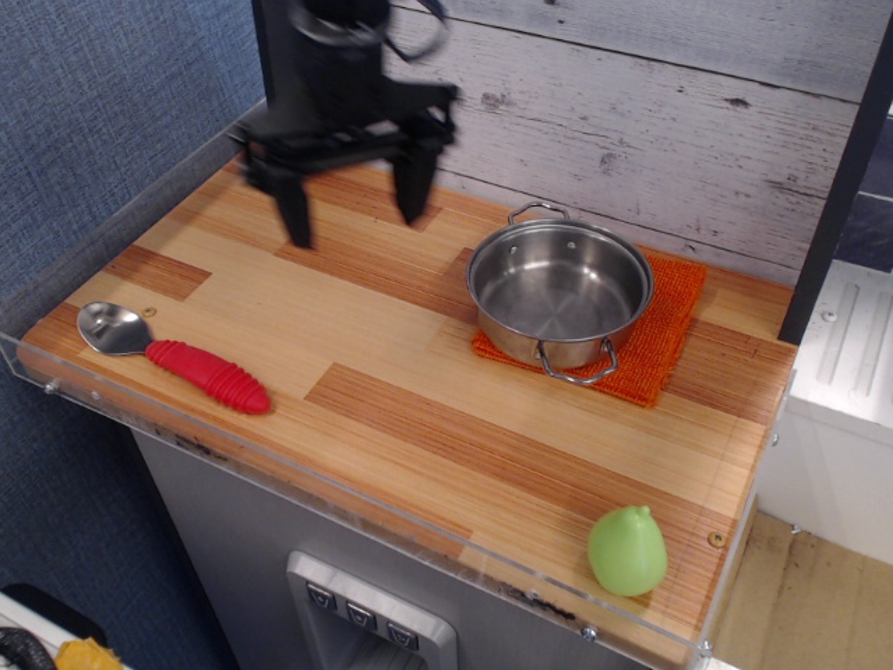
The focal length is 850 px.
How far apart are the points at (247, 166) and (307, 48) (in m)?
0.06
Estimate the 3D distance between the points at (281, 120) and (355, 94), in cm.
3.6
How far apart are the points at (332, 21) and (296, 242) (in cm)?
10.8
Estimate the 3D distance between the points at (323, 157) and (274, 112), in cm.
2.8
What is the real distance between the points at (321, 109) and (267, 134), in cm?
2.6
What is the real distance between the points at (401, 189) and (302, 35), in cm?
10.6
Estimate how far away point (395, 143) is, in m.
0.39
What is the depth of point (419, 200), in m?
0.41
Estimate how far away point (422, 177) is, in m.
0.40
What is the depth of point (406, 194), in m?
0.42
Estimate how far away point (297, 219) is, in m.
0.39
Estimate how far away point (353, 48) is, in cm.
33.3
